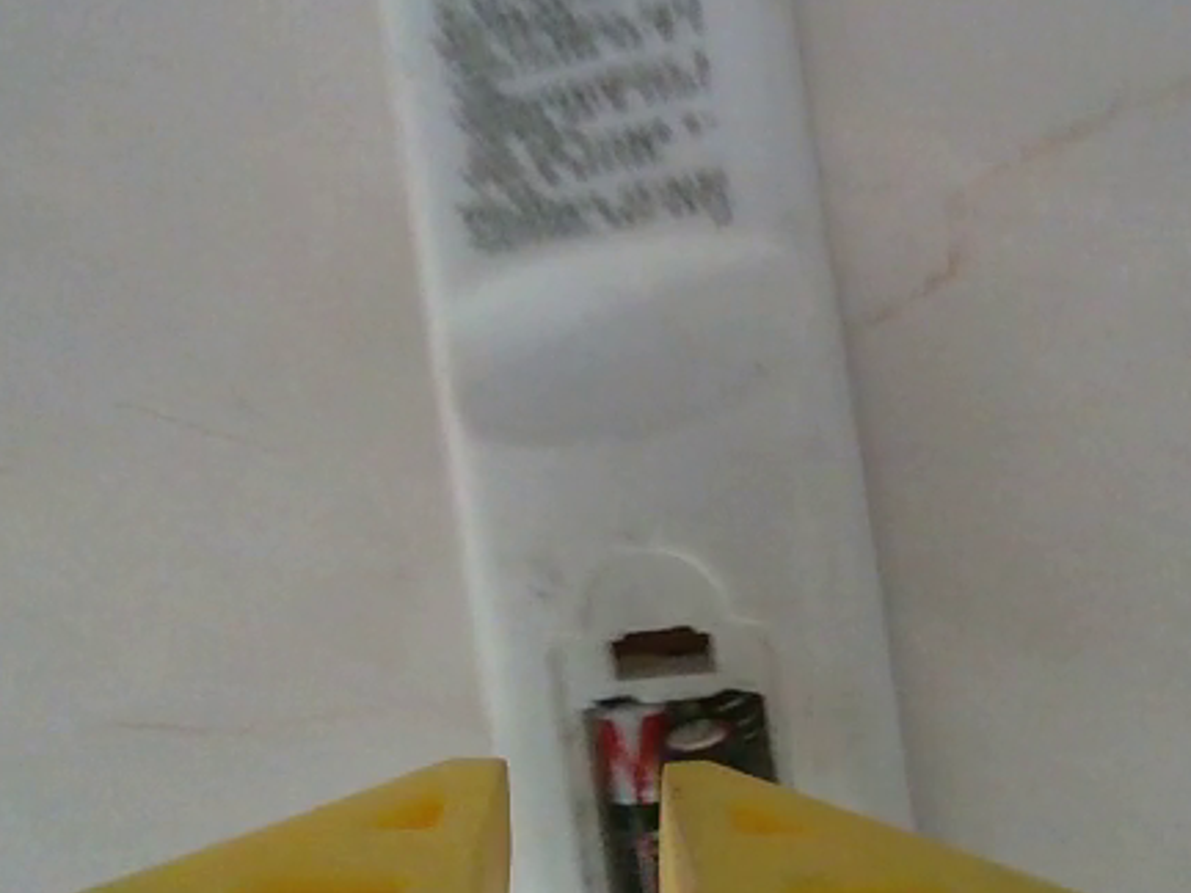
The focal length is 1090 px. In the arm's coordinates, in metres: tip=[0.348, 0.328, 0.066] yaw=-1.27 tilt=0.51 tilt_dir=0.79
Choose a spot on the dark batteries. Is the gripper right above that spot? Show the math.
Dark batteries: at (704, 740)
Where the gripper would land: (652, 715)
Gap right in the picture ≈ 0.006 m
Gap up in the picture ≈ -0.003 m
Picture right, in the arm's axes = (cos(yaw), sin(yaw)) = (cos(-1.27), sin(-1.27)) = (0.296, -0.955)
Picture up, in the arm's axes = (-sin(yaw), cos(yaw)) = (0.955, 0.296)
Move = gap right × picture right + gap up × picture up = 0.006 × (0.296, -0.955) + (-0.003) × (0.955, 0.296) = (-0.001, -0.007) m
Goal = tip + move = (0.348, 0.328) + (-0.001, -0.007) = (0.347, 0.321) m
Length of the move = √((-0.001)² + (-0.007)²) = 0.007 m
Lined up (within 0.02 m)? 0.007 < 0.02, so yes
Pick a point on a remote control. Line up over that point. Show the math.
Remote control: at (618, 315)
Where the gripper would land: (652, 715)
Gap right in the picture ≈ -0.004 m
Gap up in the picture ≈ 0.045 m
Picture right, in the arm's axes = (cos(yaw), sin(yaw)) = (cos(-1.27), sin(-1.27)) = (0.296, -0.955)
Picture up, in the arm's axes = (-sin(yaw), cos(yaw)) = (0.955, 0.296)
Move = gap right × picture right + gap up × picture up = -0.004 × (0.296, -0.955) + 0.045 × (0.955, 0.296) = (0.042, 0.017) m
Goal = tip + move = (0.348, 0.328) + (0.042, 0.017) = (0.390, 0.345) m
Length of the move = √(0.042² + 0.017²) = 0.045 m
Lined up before moving (within 0.02 m)? 0.045 ≥ 0.02, so no
